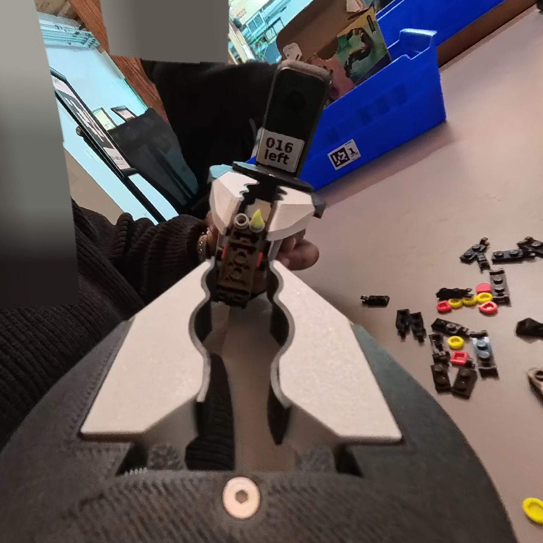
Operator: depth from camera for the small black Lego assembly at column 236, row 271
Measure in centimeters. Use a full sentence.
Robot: The small black Lego assembly at column 236, row 271 has a depth from the camera of 14.3 centimeters.
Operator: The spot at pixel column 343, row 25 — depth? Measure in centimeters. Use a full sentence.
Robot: The spot at pixel column 343, row 25 is at a depth of 51.7 centimeters.
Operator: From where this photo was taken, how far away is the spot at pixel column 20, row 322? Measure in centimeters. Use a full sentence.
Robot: The distance from the camera to the spot at pixel column 20, row 322 is 17.8 centimeters.
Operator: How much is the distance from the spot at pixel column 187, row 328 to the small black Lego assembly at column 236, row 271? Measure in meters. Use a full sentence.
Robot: A straight line from the spot at pixel column 187, row 328 to the small black Lego assembly at column 236, row 271 would be 0.058 meters long.
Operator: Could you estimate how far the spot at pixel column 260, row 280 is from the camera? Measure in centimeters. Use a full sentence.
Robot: In camera coordinates, the spot at pixel column 260, row 280 has a depth of 16.9 centimeters.
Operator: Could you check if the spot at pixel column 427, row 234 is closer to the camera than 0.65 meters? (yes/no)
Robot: Yes
